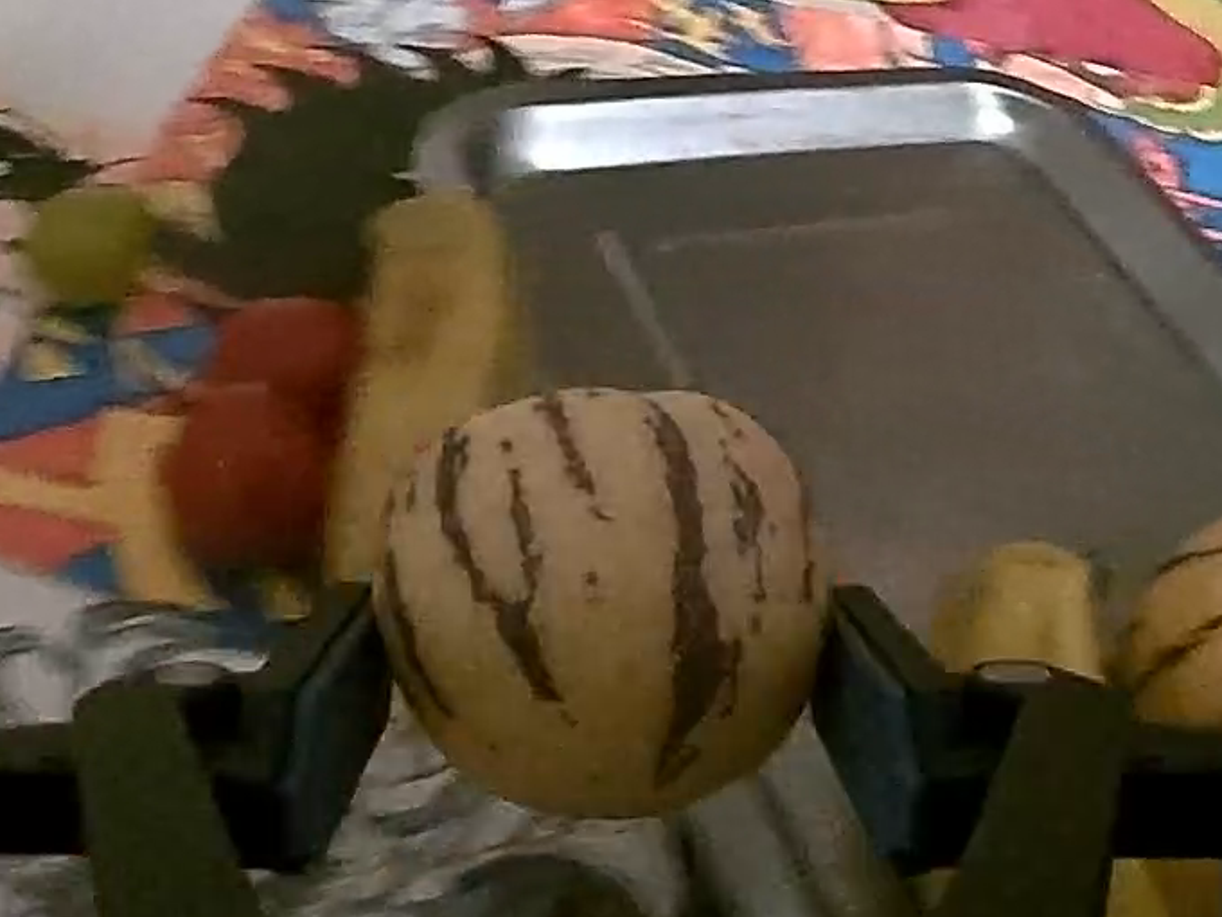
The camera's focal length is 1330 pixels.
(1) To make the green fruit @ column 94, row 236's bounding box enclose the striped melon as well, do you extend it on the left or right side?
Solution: right
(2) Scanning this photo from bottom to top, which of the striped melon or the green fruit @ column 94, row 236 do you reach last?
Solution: the green fruit
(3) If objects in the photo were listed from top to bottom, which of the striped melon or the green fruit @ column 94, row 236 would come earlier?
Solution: the green fruit
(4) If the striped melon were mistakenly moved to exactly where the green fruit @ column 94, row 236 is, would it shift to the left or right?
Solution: left
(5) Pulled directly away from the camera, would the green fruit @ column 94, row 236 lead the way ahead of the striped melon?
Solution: yes
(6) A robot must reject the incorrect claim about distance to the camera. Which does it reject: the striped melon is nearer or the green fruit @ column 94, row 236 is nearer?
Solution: the green fruit is nearer
